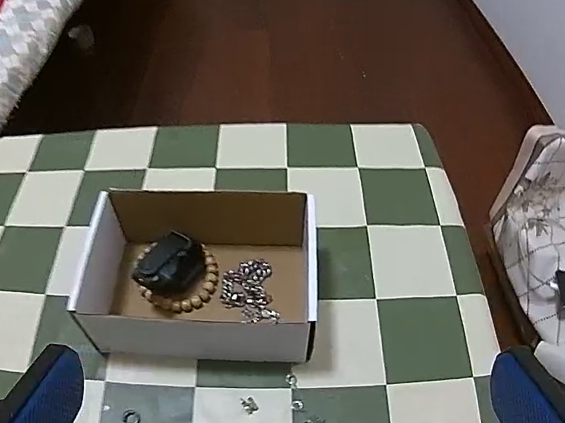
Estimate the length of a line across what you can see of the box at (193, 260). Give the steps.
Real span ≈ 14.0 cm
Opposite edges: (192, 358), (194, 192)
Span in the image = sqrt((194 - 192)^2 + (358 - 192)^2) = 166 px
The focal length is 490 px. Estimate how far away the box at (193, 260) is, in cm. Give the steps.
Depth = focal length * real span / span in the image = 490 * 14.0 / 166 = 41.3 cm
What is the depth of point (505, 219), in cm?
80.1
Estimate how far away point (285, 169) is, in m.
0.53
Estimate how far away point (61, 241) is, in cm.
46.1
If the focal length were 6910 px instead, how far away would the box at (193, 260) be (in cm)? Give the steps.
Depth = focal length * real span / span in the image = 6910 * 14.0 / 166 = 582.8 cm
